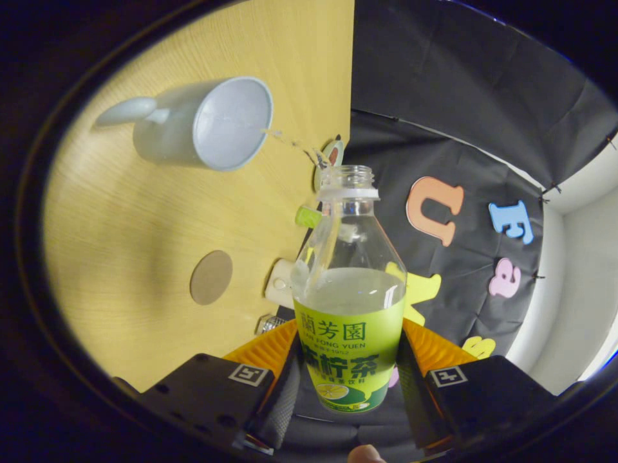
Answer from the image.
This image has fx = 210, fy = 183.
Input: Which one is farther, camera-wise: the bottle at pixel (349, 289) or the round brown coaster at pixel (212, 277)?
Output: the round brown coaster
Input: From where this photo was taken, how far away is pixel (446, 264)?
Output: 74.9 centimeters
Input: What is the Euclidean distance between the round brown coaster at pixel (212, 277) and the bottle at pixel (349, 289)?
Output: 34.1 centimeters
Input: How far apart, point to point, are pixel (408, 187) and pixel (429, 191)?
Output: 10.5 centimeters
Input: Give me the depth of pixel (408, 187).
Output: 78.7 centimeters
